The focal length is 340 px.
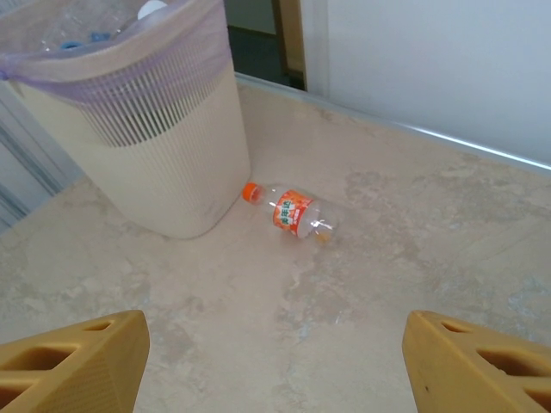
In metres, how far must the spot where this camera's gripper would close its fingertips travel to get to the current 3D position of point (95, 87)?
0.30

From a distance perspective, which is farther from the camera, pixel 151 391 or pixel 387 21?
pixel 387 21

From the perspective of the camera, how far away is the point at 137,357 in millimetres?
88

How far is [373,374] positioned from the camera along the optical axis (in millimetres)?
366

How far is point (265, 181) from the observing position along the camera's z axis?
58.5 cm

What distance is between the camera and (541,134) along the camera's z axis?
0.56 meters

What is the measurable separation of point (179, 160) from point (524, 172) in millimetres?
508

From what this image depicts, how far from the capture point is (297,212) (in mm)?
455

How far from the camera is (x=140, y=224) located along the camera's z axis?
1.811ft

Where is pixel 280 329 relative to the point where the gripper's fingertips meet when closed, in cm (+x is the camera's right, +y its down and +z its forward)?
(0.8, 11.9, 31.9)

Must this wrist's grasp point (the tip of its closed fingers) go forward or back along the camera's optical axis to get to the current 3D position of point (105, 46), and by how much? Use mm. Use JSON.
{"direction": "forward", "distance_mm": 193}

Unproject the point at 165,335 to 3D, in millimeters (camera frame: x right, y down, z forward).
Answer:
(-137, 167, 430)

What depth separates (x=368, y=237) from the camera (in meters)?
0.48

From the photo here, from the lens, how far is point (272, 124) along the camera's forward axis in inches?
27.13

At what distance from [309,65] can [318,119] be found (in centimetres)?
18.4

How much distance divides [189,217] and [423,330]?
1.397 ft

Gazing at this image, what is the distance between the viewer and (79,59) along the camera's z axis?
28.3 centimetres

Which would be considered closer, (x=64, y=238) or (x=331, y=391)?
(x=331, y=391)

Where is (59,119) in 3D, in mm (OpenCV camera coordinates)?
(-219, -87, 345)

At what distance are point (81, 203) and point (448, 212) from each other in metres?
0.62

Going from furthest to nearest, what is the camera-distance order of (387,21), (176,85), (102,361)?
(387,21) → (176,85) → (102,361)

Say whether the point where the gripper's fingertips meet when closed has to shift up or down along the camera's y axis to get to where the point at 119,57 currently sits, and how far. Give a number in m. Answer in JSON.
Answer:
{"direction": "up", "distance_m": 0.162}

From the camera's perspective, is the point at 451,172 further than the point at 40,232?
No

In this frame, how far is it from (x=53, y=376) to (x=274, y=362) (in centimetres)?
36.4

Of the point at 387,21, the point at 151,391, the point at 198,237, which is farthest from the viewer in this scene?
the point at 387,21

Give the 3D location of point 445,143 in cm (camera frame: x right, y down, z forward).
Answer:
(29.6, -10.5, 58.0)

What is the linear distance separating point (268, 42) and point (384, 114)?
7.247 ft
